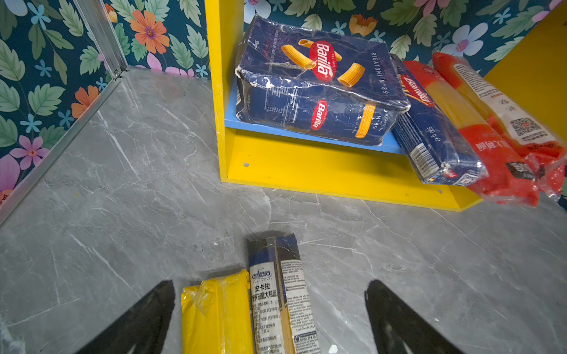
1. Please say if the white label at (x=310, y=341) is on the left or right of the tool.
Right.
2. How far do you have to raise or lower the gripper, in its own frame, to point straight at the white label at (x=310, y=341)?
Down by 0.189 m.
3. How far forward must the end effector still travel before its fingertips draw level with the white label at (x=310, y=341)?
Around 0.072 m.
